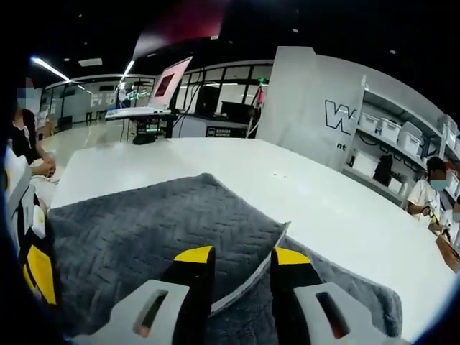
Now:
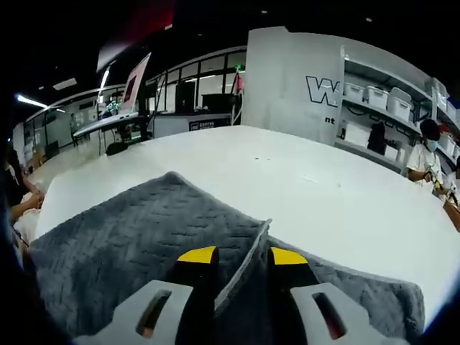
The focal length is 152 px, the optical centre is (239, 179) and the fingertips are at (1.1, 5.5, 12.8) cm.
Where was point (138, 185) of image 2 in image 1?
[177, 179]
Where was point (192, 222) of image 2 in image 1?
[229, 216]
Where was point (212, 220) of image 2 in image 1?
[245, 216]
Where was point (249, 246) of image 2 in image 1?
[275, 240]
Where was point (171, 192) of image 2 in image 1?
[208, 190]
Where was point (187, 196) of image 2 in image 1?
[223, 196]
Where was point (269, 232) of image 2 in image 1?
[287, 232]
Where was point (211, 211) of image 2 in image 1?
[244, 210]
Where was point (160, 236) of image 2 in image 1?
[205, 223]
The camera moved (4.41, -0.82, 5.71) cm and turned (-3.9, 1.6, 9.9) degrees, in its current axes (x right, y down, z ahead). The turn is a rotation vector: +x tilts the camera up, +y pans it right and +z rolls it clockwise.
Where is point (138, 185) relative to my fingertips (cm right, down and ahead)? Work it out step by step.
Match in image 1: (177, 179)
Lens distortion: too large to triangulate
Estimated depth ~ 22.1 cm
Right of the camera ~ -17.4 cm
Down from the camera ~ 1.1 cm
Offset = (right, down, depth) - fingertips = (-17.4, 1.1, 22.1) - (1.1, 5.5, 12.8) = (-18.5, -4.4, 9.3) cm
Between the fingers? no
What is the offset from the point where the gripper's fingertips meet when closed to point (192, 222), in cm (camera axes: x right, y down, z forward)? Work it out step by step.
Match in image 1: (229, 216)
Lens distortion: too large to triangulate
Estimated depth ~ 16.9 cm
Right of the camera ~ -5.4 cm
Down from the camera ~ 5.1 cm
Offset = (right, down, depth) - fingertips = (-5.4, 5.1, 16.9) - (1.1, 5.5, 12.8) = (-6.5, -0.4, 4.1) cm
Between the fingers? no
